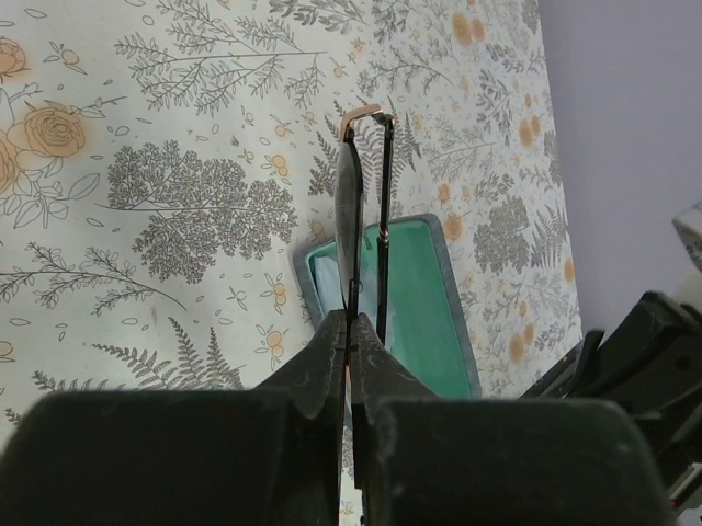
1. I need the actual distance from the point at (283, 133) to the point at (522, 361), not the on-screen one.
440 millimeters
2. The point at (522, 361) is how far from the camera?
575 millimeters
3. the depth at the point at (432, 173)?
454 millimeters
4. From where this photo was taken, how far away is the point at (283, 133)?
327 millimeters
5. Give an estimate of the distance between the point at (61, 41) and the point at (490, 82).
479 millimeters
